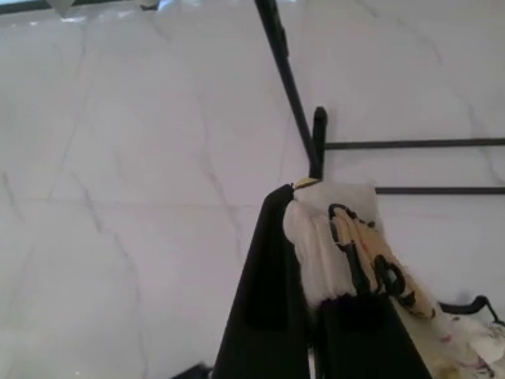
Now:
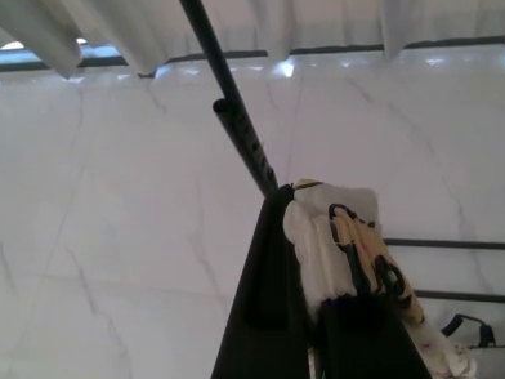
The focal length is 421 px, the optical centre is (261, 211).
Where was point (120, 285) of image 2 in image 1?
[126, 204]
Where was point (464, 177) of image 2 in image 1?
[474, 81]
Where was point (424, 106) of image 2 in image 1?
[431, 18]
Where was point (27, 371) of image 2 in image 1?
[34, 290]
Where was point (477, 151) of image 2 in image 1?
[486, 56]
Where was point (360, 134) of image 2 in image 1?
[366, 48]
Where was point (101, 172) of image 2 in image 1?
[104, 100]
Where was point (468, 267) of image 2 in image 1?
[480, 164]
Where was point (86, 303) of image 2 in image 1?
[92, 223]
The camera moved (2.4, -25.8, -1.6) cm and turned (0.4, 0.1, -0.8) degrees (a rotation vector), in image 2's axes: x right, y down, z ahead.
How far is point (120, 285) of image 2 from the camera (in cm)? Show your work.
In image 1: (126, 204)
Lens distortion: small
With the camera's turn undone = (126, 204) rotated by (-0.4, -0.1, 0.8) degrees = (125, 205)
Shift in y = 205 - 285 = -80 px
Pixels from centre = 205 - 211 = -6 px
Depth = (focal length * move down - pixels from centre * move ahead) / shift = (421 * (-25.8) - (-6) * (-1.6)) / (-80) = (-10861.8 - 9.6) / (-80) = -10871.4 / (-80) = 135.9 cm
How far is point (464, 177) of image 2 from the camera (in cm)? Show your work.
In image 1: (474, 81)
Lens distortion: small
With the camera's turn undone = (474, 81) rotated by (-0.4, -0.1, 0.8) degrees = (474, 87)
Shift in y = 87 - 177 = -90 px
Pixels from centre = 87 - 211 = -124 px
Depth = (focal length * move down - pixels from centre * move ahead) / shift = (421 * (-25.8) - (-124) * (-1.6)) / (-90) = (-10861.8 - 198.4) / (-90) = -11060.2 / (-90) = 122.9 cm
